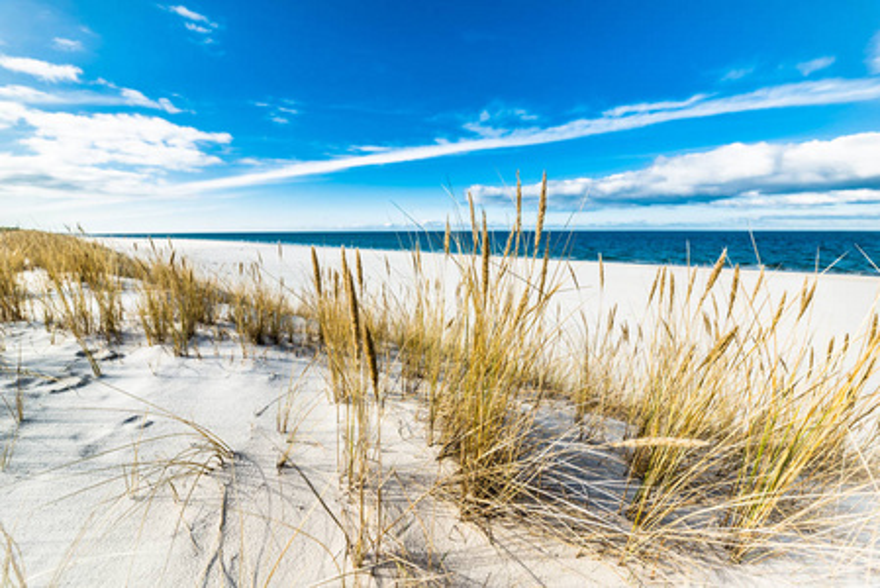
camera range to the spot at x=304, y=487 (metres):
1.64
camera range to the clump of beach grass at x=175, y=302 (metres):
2.95
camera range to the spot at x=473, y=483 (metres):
1.60
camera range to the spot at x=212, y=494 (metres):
1.56
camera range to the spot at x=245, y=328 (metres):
2.99
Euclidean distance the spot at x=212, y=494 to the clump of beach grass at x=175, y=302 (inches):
72
